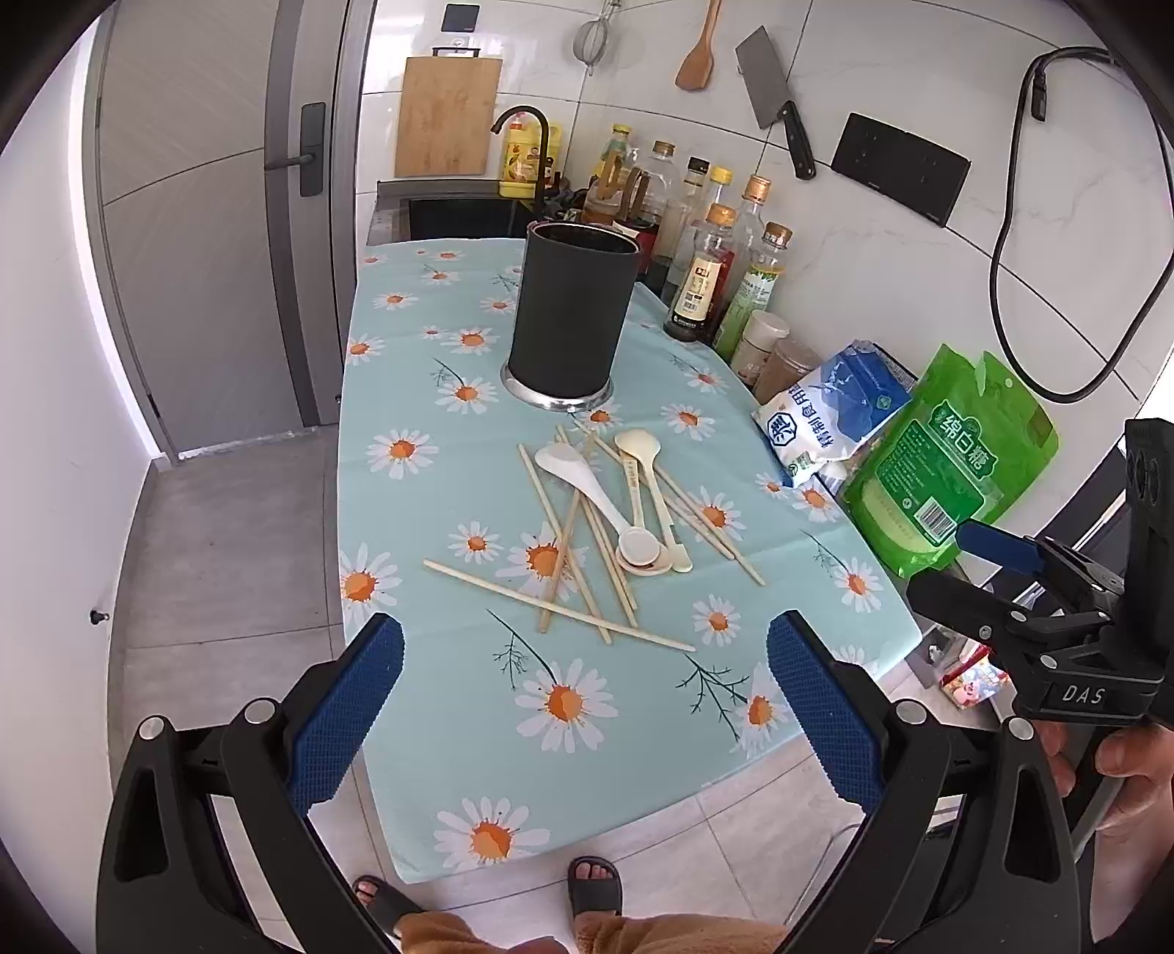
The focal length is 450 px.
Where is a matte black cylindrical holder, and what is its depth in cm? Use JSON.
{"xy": [580, 269], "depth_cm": 34.0}
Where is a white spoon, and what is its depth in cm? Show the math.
Location: (564, 461)
Edges: (546, 446), (653, 564)
Apparent span = √((653 − 546)² + (564 − 446)²) = 159 px
Real span ≈ 13.0 cm
Distance = focal length × real span ÷ apparent span = 450 × 13.0 ÷ 159 = 36.8 cm
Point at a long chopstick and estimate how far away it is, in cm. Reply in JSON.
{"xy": [564, 610], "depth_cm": 29.1}
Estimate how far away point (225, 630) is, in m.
0.941
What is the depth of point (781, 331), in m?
0.486
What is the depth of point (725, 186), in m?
0.519
